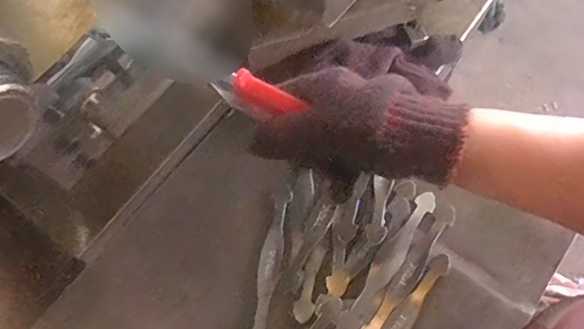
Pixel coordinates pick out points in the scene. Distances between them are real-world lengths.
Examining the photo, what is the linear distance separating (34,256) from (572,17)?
4.986 ft

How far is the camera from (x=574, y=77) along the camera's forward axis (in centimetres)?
136.6

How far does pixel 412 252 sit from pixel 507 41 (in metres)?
1.177

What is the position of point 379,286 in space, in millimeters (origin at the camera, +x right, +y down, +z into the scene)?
(75, 105, 409)

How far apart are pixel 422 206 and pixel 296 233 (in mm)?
117

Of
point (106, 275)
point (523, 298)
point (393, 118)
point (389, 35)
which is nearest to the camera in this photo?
point (393, 118)

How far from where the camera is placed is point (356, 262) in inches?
16.49

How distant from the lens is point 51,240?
424 mm

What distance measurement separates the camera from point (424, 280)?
410mm

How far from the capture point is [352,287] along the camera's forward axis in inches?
16.14

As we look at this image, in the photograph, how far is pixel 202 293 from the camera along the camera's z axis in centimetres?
44.0

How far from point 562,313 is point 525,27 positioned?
1.322 metres

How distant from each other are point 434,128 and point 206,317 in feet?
0.874

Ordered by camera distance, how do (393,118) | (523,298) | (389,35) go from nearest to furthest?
(393,118) → (523,298) → (389,35)

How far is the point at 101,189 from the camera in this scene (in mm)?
444

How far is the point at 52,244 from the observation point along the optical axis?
16.68 inches

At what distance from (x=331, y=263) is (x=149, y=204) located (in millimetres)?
179

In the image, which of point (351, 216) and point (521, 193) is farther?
point (351, 216)

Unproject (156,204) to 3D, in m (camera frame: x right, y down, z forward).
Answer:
(-0.128, 0.037, 0.457)

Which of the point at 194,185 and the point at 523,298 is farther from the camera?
the point at 194,185

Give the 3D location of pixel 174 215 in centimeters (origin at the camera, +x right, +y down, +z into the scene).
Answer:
(-11.1, 4.8, 45.6)

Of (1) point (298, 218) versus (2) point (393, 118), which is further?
(1) point (298, 218)

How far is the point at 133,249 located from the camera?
0.444m
